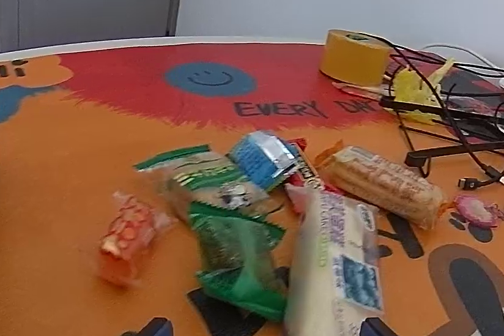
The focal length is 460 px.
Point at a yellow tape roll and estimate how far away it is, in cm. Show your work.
Position in the image: (352, 58)
Endpoints: (323, 50), (386, 67)
Size in pixels = √((386 - 323)² + (67 - 50)²) = 65 px
True size ≈ 7.7 cm
Distance from the camera = focal length × true size / size in pixels = 460 × 7.7 / 65 = 54.5 cm
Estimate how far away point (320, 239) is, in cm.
23.2
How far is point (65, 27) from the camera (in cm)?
166.6
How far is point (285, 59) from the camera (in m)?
0.544
